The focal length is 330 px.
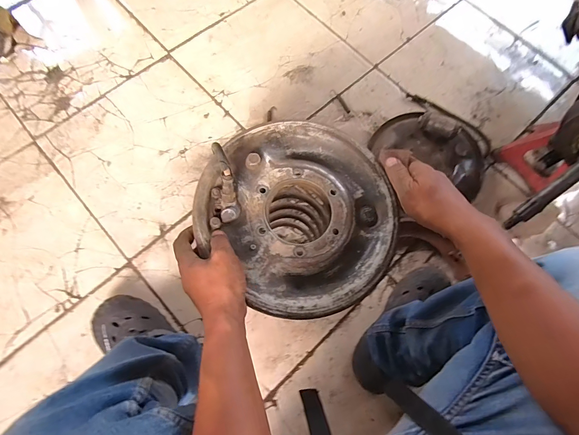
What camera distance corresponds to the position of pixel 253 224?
43.9cm

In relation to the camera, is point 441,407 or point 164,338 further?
point 164,338

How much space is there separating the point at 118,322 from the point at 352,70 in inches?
32.95

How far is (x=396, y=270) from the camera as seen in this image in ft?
2.461

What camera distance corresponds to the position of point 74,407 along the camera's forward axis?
0.922 ft

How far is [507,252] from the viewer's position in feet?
1.094

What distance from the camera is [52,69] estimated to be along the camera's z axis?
0.863 m

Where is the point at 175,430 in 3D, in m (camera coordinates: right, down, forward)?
(-0.104, 0.192, 0.298)

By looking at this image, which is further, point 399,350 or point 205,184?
point 399,350

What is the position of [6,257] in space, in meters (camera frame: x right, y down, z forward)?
(-0.612, 0.086, 0.712)

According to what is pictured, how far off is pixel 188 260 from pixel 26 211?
0.604 meters

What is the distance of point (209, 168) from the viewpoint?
443 mm

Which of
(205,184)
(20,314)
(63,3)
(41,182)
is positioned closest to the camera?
(205,184)

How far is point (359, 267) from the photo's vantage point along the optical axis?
44.2cm

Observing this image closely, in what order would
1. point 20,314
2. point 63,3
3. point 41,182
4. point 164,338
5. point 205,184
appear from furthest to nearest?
1. point 63,3
2. point 41,182
3. point 20,314
4. point 164,338
5. point 205,184

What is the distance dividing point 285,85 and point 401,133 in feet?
1.089

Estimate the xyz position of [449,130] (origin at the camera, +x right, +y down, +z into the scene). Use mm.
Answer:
(373, -201, 767)

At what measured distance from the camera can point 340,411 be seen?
2.128 feet

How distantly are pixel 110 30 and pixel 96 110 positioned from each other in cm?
25.5

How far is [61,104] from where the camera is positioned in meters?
0.839

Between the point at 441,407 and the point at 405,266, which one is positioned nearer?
the point at 441,407

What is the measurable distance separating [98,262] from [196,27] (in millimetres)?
675

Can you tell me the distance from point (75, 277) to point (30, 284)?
0.288ft
